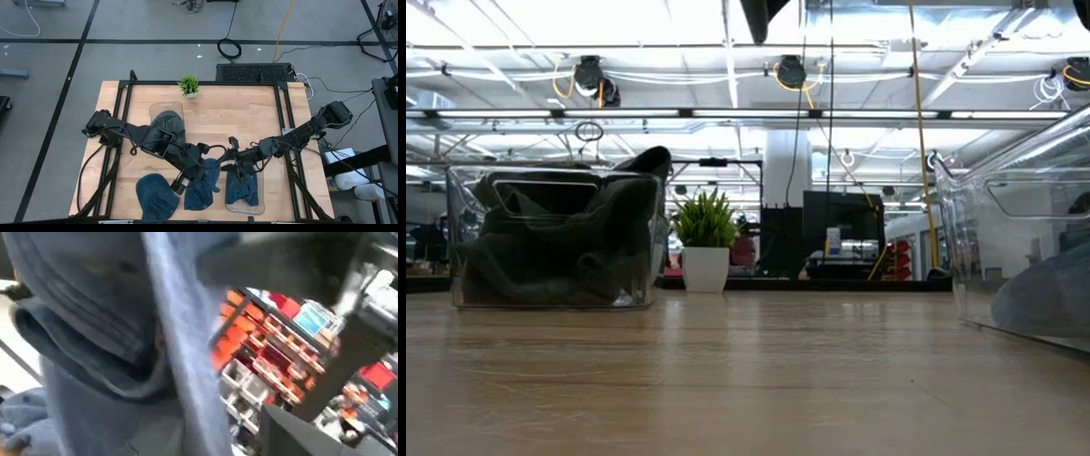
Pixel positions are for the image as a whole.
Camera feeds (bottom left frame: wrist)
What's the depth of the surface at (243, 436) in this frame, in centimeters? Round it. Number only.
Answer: 214
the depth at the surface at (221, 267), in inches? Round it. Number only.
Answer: 6
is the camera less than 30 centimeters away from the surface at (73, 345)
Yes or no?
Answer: yes
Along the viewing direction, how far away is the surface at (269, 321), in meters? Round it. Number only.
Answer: 2.20
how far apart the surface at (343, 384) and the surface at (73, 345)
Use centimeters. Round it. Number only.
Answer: 46
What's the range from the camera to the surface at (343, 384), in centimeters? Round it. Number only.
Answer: 50
